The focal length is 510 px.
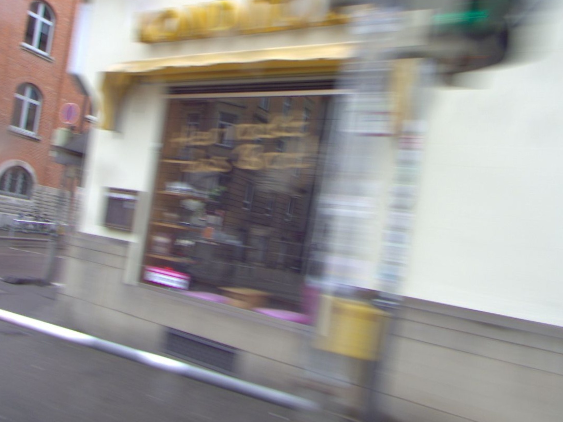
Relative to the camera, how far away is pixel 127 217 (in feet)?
19.3

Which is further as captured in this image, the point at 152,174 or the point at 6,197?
the point at 6,197

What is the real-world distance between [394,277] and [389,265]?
0.12m

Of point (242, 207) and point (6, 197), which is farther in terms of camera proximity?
point (6, 197)

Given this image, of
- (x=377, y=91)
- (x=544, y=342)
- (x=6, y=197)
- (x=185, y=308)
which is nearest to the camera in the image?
(x=377, y=91)

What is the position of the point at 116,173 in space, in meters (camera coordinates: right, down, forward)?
(-2.00, -0.43, 6.10)

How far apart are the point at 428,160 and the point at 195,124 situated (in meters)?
3.06

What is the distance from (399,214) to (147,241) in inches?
116

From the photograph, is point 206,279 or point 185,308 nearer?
point 185,308

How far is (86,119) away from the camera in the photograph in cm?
2936

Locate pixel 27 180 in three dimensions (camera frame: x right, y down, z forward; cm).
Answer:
(-1376, -157, 2698)

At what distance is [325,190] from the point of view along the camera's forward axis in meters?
4.97

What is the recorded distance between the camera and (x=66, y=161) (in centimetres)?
955

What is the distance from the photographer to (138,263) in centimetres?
569

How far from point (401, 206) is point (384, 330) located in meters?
0.98

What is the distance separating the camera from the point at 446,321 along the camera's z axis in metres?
3.94

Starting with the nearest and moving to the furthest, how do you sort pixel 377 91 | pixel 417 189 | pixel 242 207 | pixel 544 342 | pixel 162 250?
pixel 377 91, pixel 544 342, pixel 417 189, pixel 162 250, pixel 242 207

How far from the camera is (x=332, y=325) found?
173 inches

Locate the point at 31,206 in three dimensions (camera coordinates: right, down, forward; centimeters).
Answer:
(-1354, -23, 2689)

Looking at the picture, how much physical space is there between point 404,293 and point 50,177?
27277 millimetres

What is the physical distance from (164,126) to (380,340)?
3363 mm

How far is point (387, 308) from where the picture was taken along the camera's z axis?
4106 millimetres

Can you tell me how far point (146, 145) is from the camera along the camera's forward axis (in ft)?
19.3
